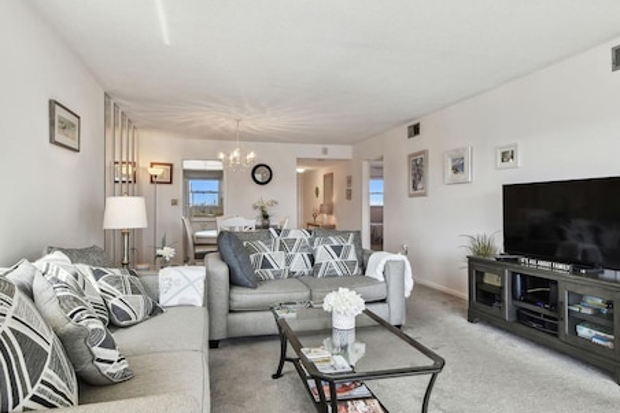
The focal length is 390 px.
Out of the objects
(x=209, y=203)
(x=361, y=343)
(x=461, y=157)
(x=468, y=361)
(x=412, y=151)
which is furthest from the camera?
(x=209, y=203)

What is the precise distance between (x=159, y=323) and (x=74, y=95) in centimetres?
224

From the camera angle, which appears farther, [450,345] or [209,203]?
[209,203]

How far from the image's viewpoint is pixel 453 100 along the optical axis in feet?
15.4

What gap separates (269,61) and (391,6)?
4.17 ft

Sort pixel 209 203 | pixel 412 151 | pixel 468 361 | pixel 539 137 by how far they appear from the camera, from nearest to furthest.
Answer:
pixel 468 361 < pixel 539 137 < pixel 412 151 < pixel 209 203

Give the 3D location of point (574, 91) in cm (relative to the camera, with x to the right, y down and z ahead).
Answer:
(220, -96, 332)

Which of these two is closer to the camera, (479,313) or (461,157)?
(479,313)

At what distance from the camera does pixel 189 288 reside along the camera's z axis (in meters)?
2.67

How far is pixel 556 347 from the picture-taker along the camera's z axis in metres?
2.92

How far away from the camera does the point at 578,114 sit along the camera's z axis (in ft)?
10.8

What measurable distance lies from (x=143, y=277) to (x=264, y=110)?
120 inches

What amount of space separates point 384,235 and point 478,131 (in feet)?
8.98

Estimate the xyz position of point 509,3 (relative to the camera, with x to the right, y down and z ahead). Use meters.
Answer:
(1.23, -1.25, 2.43)

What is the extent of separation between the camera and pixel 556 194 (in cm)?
315

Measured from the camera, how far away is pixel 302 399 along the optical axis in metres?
2.23

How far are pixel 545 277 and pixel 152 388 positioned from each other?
9.46 feet

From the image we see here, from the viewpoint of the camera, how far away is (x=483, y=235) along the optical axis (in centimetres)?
428

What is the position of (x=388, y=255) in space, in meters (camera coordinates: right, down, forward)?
(0.72, 0.45, 3.61)

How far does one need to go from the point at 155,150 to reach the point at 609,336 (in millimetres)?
6673

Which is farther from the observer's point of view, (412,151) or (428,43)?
(412,151)

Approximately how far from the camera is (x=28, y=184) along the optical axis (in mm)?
2414

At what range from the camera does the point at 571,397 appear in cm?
231
